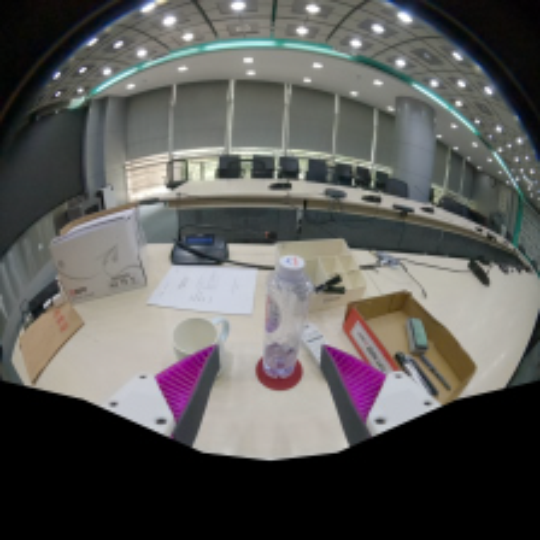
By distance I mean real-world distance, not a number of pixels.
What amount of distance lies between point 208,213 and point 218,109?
3629mm

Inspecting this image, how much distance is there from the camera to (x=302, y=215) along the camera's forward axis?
2.063 metres

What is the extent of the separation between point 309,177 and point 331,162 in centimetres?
122.2

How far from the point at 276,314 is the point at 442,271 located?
3.154 ft

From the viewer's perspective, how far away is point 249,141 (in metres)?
4.349

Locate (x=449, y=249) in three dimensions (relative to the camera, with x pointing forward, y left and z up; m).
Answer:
(2.670, -3.146, 0.343)

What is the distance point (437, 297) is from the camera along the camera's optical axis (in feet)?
1.942

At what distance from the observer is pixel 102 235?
16.75 inches

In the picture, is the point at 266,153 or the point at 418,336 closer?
the point at 418,336

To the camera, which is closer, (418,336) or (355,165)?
(418,336)

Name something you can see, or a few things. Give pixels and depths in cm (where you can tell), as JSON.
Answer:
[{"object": "broad pale table", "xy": [242, 411], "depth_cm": 30.1}, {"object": "clear bottle", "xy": [288, 319]}, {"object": "white box", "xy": [102, 251], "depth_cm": 44.2}, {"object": "open cardboard box", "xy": [389, 324], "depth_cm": 49.0}, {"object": "small white cup", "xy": [196, 338], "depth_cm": 36.1}]

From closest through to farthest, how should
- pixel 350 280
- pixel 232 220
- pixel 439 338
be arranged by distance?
1. pixel 439 338
2. pixel 350 280
3. pixel 232 220

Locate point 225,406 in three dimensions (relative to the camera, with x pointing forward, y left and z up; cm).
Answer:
(30.5, 8.0, -24.1)

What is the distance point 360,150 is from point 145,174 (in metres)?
5.761

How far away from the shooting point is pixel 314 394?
33.6 cm

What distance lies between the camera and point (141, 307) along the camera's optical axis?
1.613 feet

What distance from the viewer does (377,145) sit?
4.835 meters

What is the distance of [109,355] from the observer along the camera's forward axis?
13.42 inches
